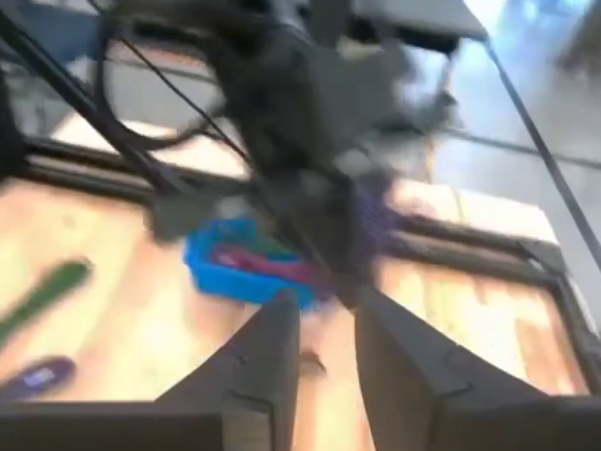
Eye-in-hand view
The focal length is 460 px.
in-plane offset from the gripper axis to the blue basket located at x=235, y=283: Left 65 mm, down 167 mm.
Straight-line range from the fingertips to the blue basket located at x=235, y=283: 379 mm.
